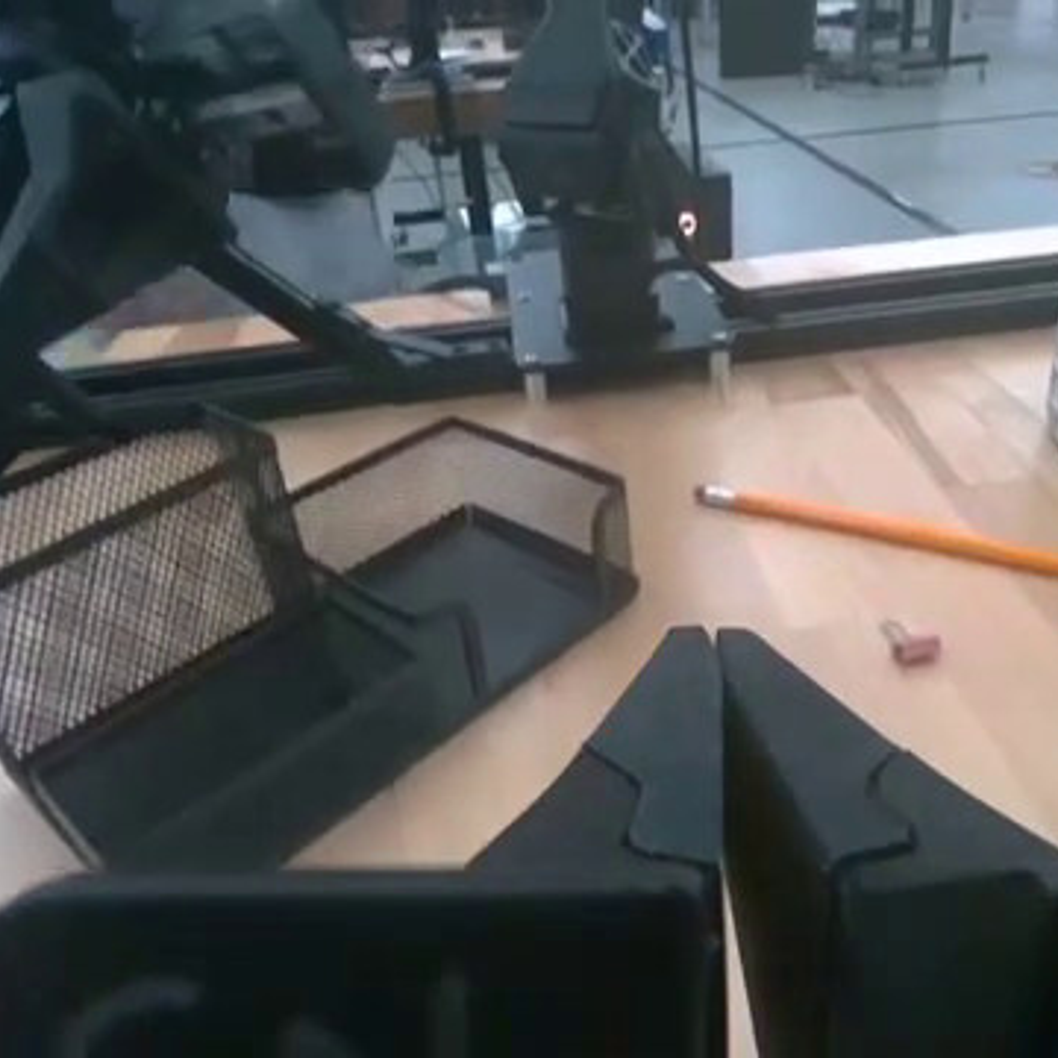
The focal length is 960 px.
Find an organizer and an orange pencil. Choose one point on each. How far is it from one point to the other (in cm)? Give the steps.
Organizer: at (221, 642), depth: about 33.3 cm
Orange pencil: at (880, 527), depth: about 40.5 cm
Offset in the image plane: about 25.3 cm
Depth offset = 40.5 - 33.3 = 7.2 cm
Straight-line distance = sqrt(offset in the image plane^2 + depth offset^2) = sqrt(25.3^2 + 7.2^2) = 26.3 cm
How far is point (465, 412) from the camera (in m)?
0.54
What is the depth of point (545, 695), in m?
0.34
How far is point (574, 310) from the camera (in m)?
0.55
